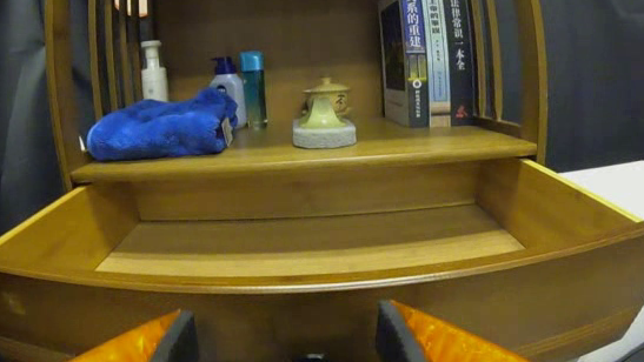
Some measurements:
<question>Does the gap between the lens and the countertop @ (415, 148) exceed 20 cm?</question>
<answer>Yes.</answer>
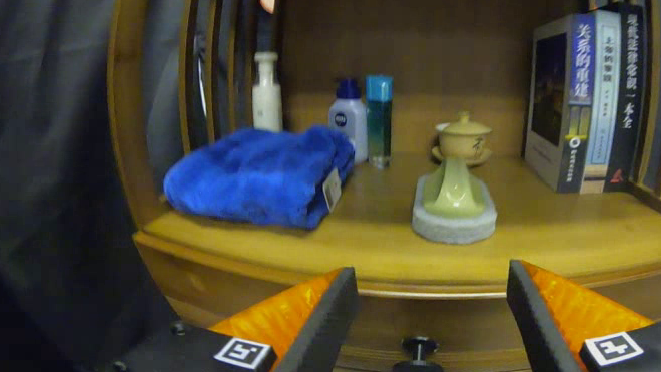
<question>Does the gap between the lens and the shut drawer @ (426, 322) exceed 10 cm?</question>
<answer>Yes.</answer>
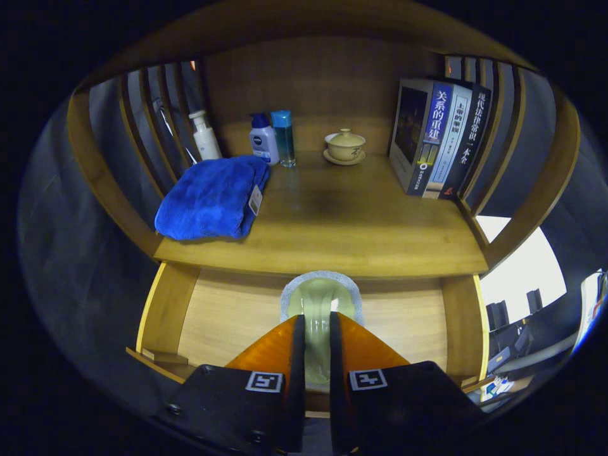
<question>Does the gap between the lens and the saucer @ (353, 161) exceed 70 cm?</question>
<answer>No.</answer>
